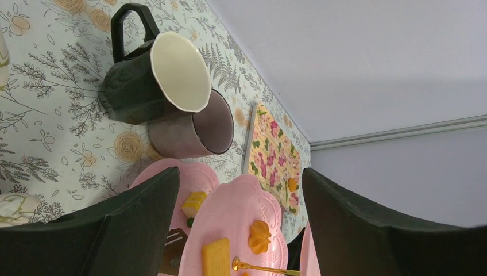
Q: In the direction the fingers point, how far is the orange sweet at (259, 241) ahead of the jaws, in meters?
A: The orange sweet at (259, 241): 0.020 meters.
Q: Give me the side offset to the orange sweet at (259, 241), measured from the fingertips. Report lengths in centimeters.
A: 2.1 centimeters right, more or less.
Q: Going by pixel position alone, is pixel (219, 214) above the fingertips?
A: No.
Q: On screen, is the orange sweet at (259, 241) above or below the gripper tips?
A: In the image, the orange sweet at (259, 241) is below the gripper tips.
